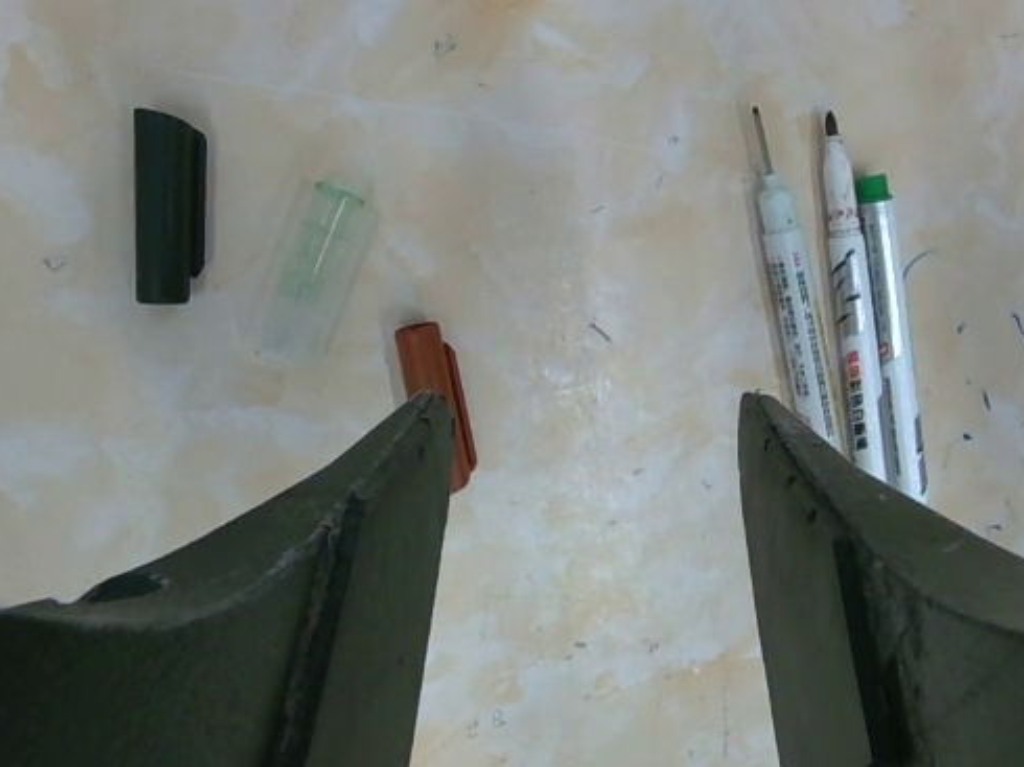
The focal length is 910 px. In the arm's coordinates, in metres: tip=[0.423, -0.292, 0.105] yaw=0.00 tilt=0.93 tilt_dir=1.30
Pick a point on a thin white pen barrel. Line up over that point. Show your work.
Thin white pen barrel: at (901, 421)
Going straight down, the gripper lands at: (478, 381)
Error right in the image ≈ 0.127 m
Error up in the image ≈ -0.014 m
Image right, in the arm's axes = (cos(yaw), sin(yaw)) = (cos(0.00), sin(0.00)) = (1.000, 0.000)
Image up, in the arm's axes = (-sin(yaw), cos(yaw)) = (0.000, 1.000)
Move = error right * image right + error up * image up = 0.127 * (1.000, 0.000) + (-0.014) * (0.000, 1.000) = (0.127, -0.014) m
Goal = tip + move = (0.423, -0.292) + (0.127, -0.014) = (0.550, -0.306) m
Distance to move = sqrt(0.127^2 + (-0.014)^2) = 0.128 m
Already lined up (within 0.02 m)? 0.128 >= 0.02, so no
